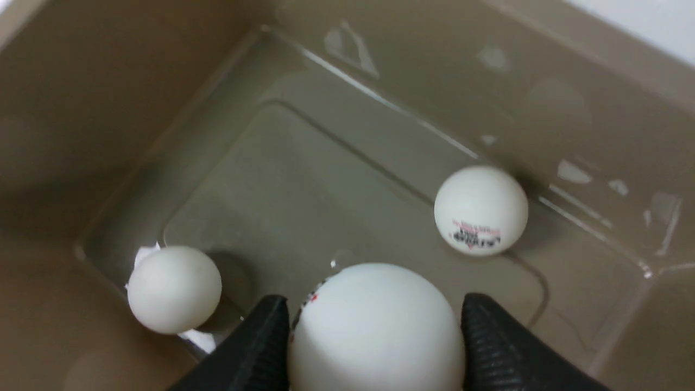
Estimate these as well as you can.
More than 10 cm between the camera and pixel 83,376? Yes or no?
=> yes
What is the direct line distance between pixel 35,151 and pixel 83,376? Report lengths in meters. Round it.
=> approx. 0.10 m
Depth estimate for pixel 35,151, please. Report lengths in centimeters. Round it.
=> approx. 22 cm
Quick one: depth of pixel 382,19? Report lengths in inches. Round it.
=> approx. 8 in
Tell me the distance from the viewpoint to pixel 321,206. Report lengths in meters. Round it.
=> approx. 0.25 m
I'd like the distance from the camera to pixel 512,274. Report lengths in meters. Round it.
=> approx. 0.23 m
